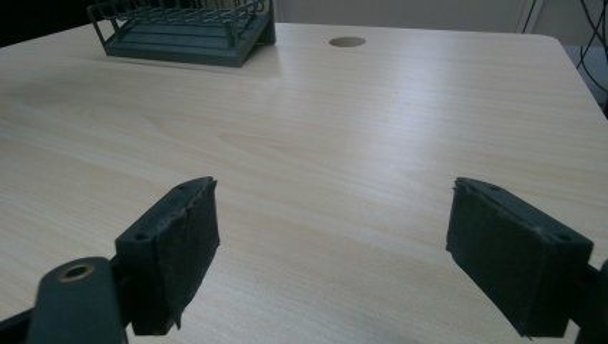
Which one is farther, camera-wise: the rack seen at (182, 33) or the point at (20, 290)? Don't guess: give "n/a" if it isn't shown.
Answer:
the rack seen at (182, 33)
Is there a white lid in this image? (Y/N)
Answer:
N
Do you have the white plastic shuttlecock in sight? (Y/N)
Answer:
N
